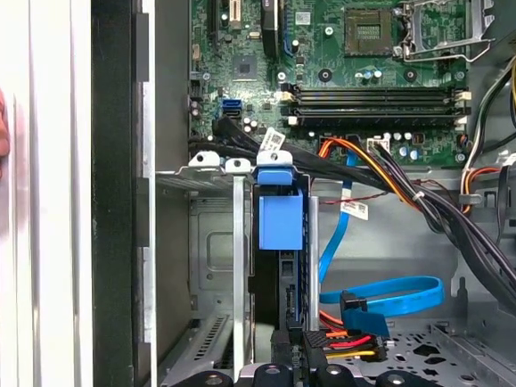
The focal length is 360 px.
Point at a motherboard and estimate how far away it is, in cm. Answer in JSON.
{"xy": [308, 66], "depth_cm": 31.4}
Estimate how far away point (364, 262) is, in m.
0.331
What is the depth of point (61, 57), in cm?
33.6
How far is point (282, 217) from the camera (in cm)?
17.2
